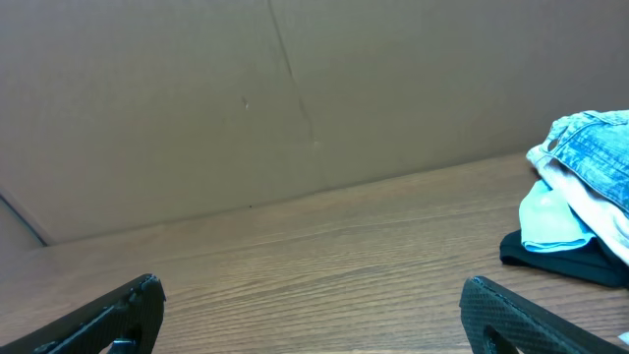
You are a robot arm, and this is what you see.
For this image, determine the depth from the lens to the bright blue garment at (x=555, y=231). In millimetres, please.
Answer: 322 millimetres
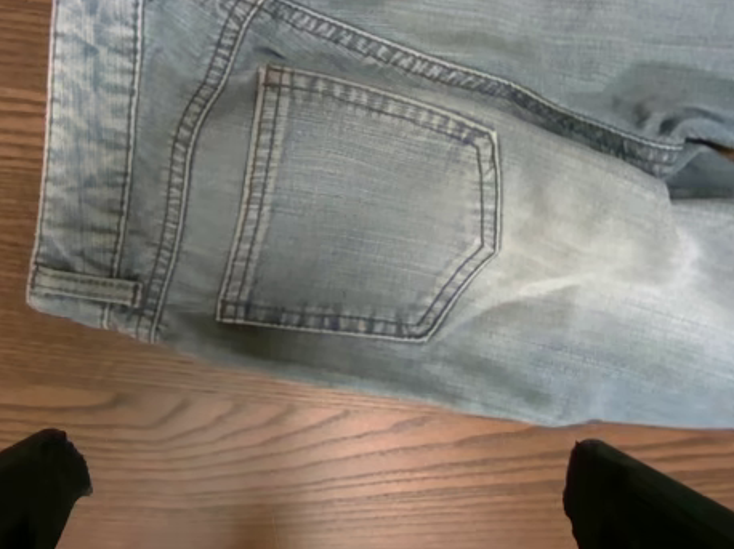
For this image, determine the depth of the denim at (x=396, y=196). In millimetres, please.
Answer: 261 millimetres
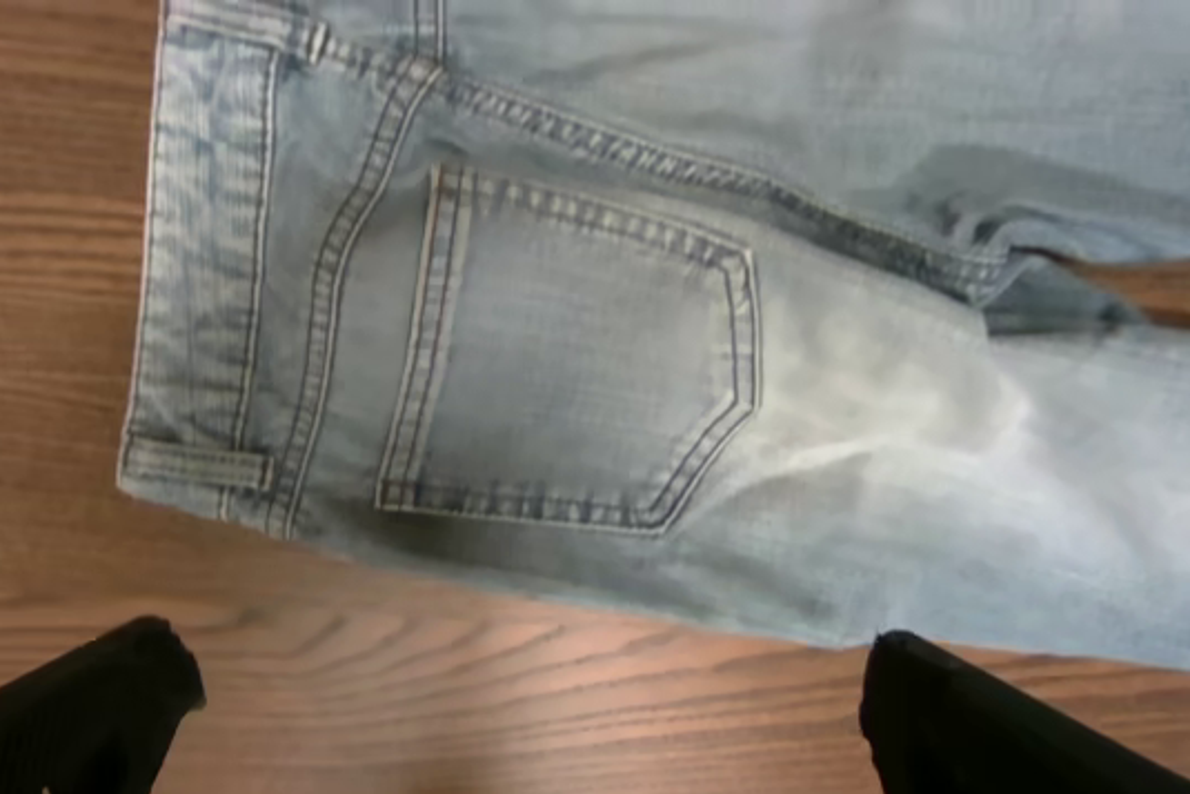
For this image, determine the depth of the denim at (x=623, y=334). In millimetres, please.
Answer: 267 millimetres
